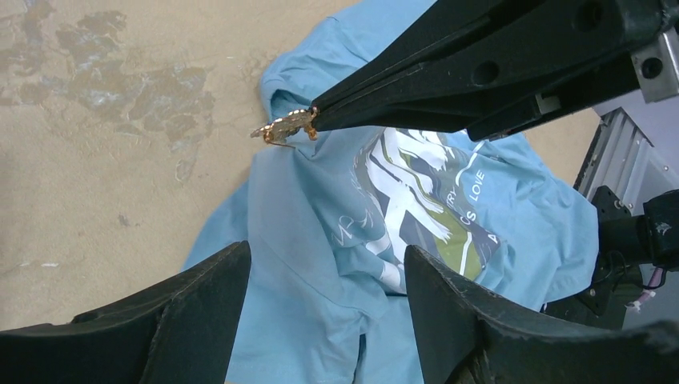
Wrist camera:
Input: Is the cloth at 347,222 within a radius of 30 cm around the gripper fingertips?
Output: Yes.
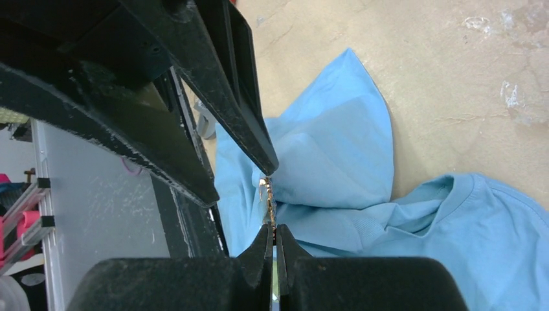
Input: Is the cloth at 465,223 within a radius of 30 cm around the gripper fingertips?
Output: Yes.
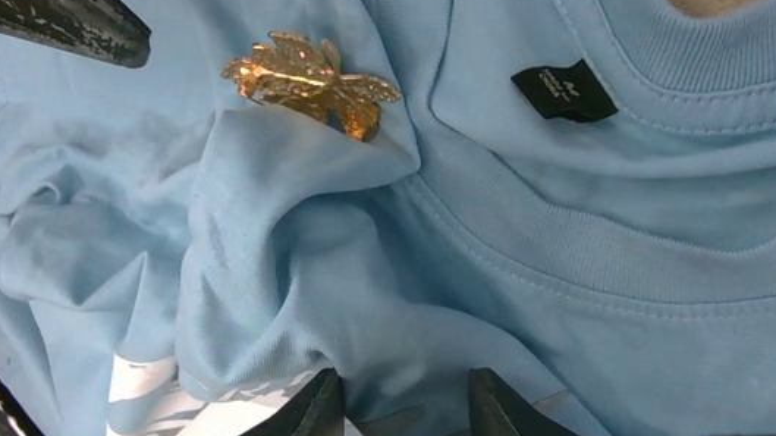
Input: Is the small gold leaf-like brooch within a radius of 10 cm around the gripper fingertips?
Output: Yes.
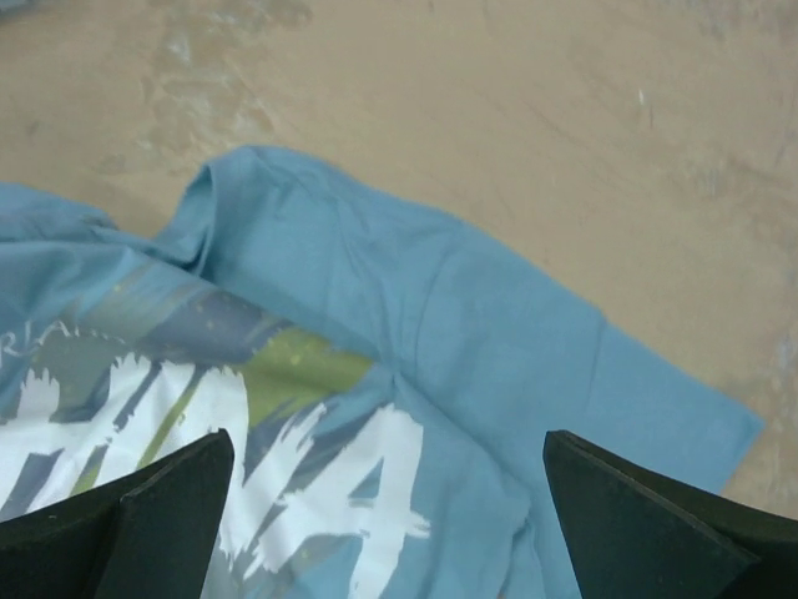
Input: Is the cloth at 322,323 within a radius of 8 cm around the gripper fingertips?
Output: No.
